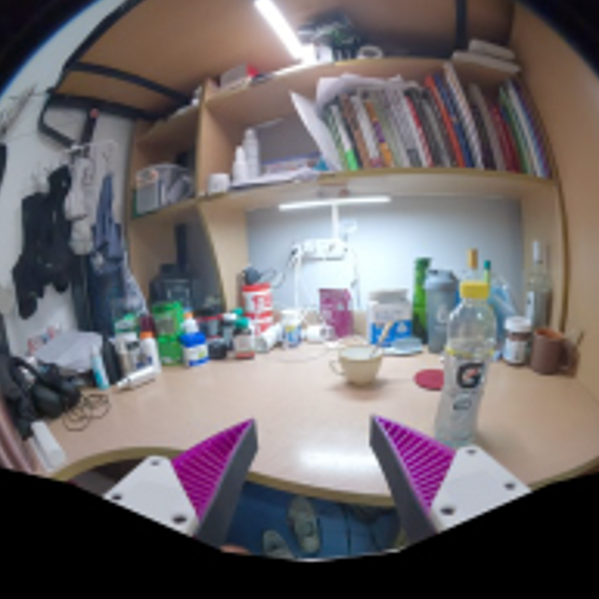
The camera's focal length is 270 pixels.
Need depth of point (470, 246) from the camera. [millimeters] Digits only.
828
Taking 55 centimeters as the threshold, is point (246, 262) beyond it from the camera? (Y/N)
Y.
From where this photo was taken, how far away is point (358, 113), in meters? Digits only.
0.567
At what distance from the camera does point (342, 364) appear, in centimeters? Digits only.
54.3
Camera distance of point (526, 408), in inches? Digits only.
13.0
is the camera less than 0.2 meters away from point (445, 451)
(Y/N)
Y.
